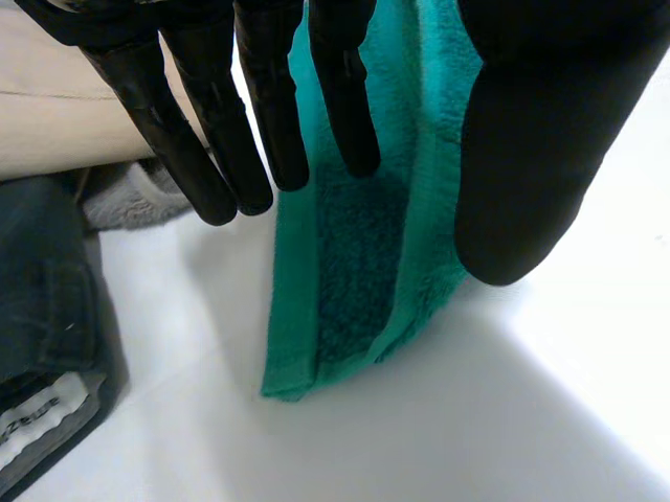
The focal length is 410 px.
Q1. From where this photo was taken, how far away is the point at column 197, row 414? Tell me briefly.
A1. Close to 12.8 cm.

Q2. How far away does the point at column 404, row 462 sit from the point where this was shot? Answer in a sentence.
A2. Its depth is about 10.0 cm.

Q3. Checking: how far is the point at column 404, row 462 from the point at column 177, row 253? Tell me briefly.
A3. 12.3 cm

